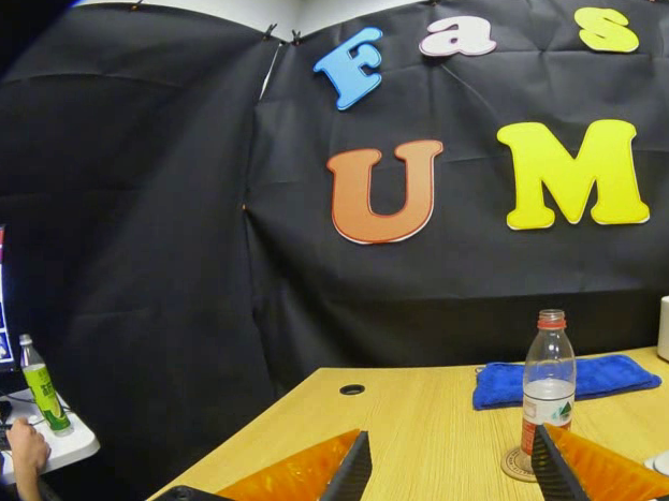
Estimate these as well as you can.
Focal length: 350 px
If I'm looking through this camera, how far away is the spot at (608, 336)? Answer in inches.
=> 21.7
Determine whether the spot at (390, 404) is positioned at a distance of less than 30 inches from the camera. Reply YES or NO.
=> YES
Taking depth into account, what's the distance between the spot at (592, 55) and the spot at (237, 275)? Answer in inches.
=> 44.8
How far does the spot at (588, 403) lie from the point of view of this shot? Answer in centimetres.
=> 36.7
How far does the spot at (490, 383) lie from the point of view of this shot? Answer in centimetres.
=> 50.8
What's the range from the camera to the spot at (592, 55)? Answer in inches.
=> 22.8
